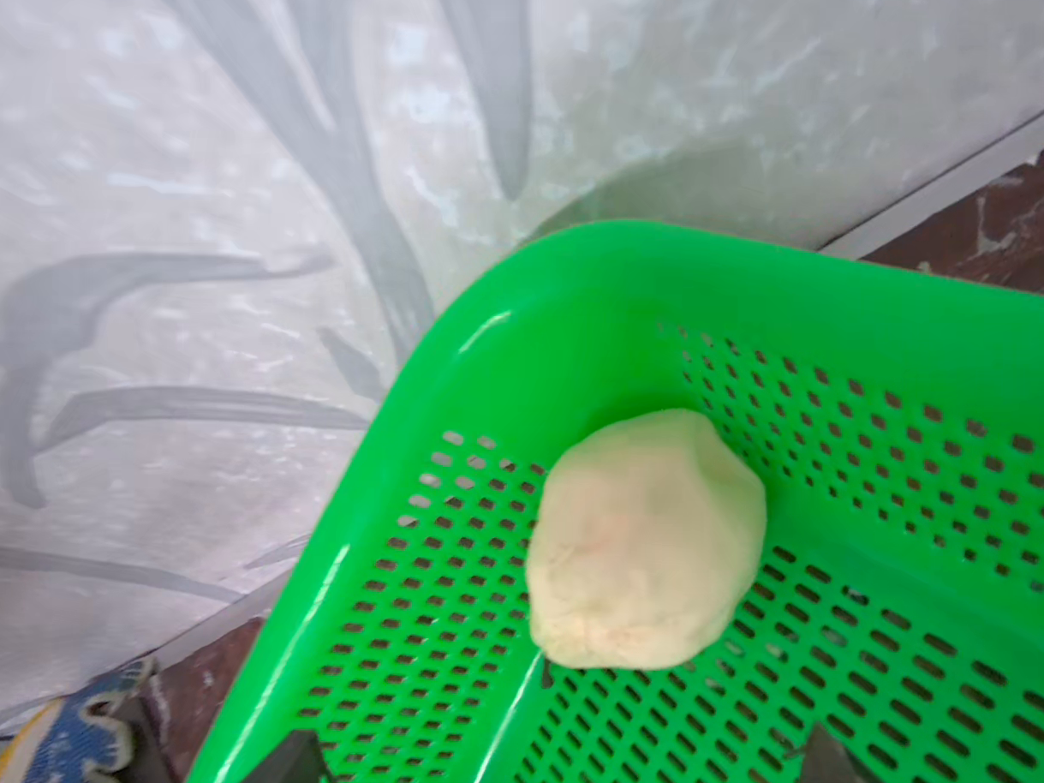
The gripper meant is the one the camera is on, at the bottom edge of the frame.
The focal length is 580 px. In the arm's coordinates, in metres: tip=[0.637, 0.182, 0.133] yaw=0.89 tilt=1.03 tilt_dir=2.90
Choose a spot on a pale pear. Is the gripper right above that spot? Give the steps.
Pale pear: pixel (643, 540)
Spot straight below the gripper: (764, 738)
Error right in the picture: about -0.009 m
Error up in the picture: about 0.046 m
Picture right, in the arm's axes = (cos(yaw), sin(yaw)) = (cos(0.89), sin(0.89)) = (0.629, 0.777)
Picture up, in the arm's axes = (-sin(yaw), cos(yaw)) = (-0.777, 0.629)
Move = error right * picture right + error up * picture up = -0.009 * (0.629, 0.777) + 0.046 * (-0.777, 0.629) = (-0.041, 0.022) m
Target = tip + move = (0.637, 0.182) + (-0.041, 0.022) = (0.596, 0.204) m
Length of the move = sqrt((-0.041)^2 + 0.022^2) = 0.047 m
Lined up (within 0.02 m)? 0.047 >= 0.02, so no
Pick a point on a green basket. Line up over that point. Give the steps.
Green basket: pixel (995, 337)
Spot straight below the gripper: (764, 738)
Error right in the picture: about 0.074 m
Error up in the picture: about 0.061 m
Picture right, in the arm's axes = (cos(yaw), sin(yaw)) = (cos(0.89), sin(0.89)) = (0.629, 0.777)
Picture up, in the arm's axes = (-sin(yaw), cos(yaw)) = (-0.777, 0.629)
Move = error right * picture right + error up * picture up = 0.074 * (0.629, 0.777) + 0.061 * (-0.777, 0.629) = (-0.001, 0.096) m
Target = tip + move = (0.637, 0.182) + (-0.001, 0.096) = (0.636, 0.278) m
Length of the move = sqrt((-0.001)^2 + 0.096^2) = 0.096 m
Already lined up (within 0.02 m)? 0.096 >= 0.02, so no
